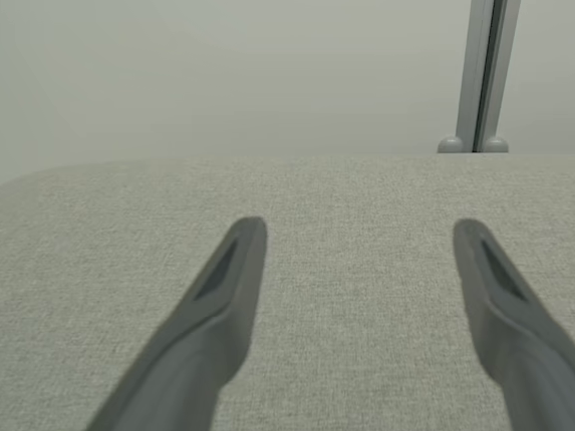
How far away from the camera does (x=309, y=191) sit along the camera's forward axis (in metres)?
0.396

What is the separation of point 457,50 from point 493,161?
0.314 metres

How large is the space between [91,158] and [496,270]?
860 mm

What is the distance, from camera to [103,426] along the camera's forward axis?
0.068 meters

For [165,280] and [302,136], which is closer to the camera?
[165,280]

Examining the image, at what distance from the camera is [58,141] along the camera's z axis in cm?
84.7

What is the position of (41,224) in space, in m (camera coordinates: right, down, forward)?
(-0.183, 0.006, 0.407)

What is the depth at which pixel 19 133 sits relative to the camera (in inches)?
33.50

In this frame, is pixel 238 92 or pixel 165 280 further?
pixel 238 92

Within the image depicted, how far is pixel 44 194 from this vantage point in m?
0.458

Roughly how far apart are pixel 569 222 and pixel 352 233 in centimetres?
15.3

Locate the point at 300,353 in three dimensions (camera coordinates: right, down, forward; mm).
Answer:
(7, 71, 258)

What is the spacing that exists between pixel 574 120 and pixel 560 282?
1.767 feet

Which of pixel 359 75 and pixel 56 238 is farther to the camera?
pixel 359 75

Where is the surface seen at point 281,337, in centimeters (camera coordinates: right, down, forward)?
(-0.3, 6.5, 26.9)

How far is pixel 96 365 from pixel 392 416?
0.153 meters

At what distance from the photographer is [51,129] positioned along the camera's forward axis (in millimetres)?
838

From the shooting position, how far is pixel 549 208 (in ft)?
1.103

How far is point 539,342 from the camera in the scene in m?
0.067

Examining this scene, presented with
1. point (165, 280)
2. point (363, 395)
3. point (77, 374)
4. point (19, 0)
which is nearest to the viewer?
point (363, 395)

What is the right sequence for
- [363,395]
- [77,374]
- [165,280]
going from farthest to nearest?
[165,280]
[77,374]
[363,395]

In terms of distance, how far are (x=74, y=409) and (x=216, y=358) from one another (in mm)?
205

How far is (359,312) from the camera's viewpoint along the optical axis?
0.903 ft
